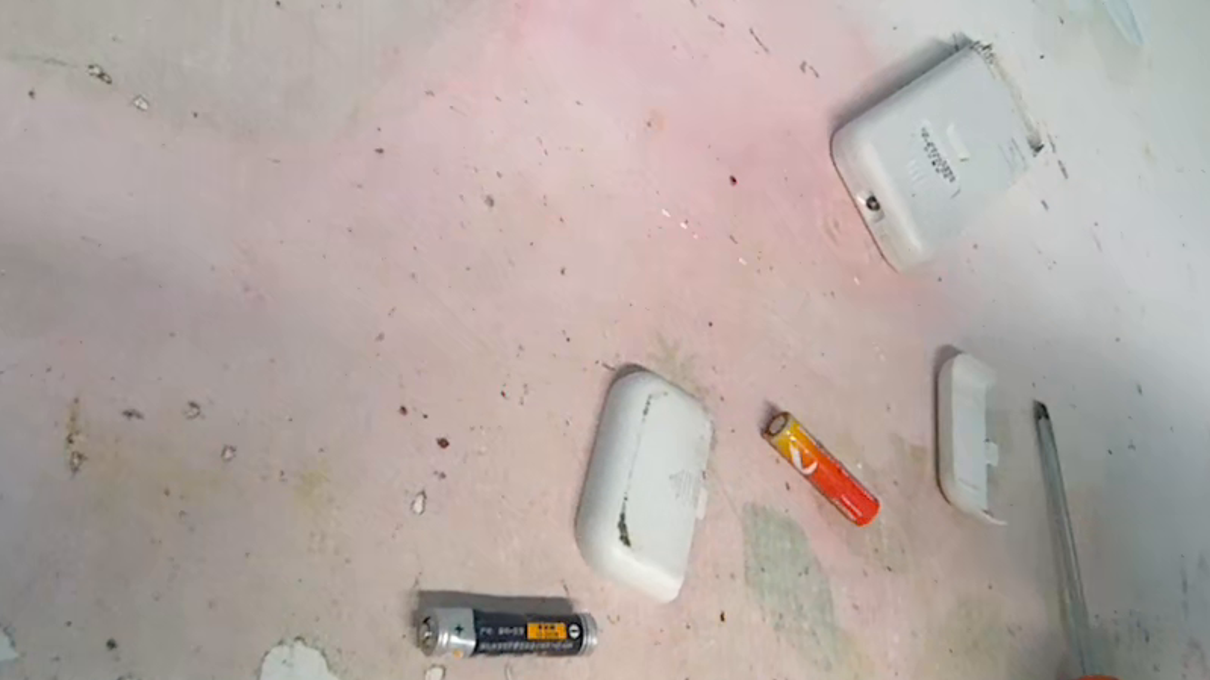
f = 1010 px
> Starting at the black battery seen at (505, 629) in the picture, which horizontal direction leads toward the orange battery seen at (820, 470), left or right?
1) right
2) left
1
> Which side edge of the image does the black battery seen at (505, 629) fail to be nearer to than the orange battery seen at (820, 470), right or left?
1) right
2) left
1
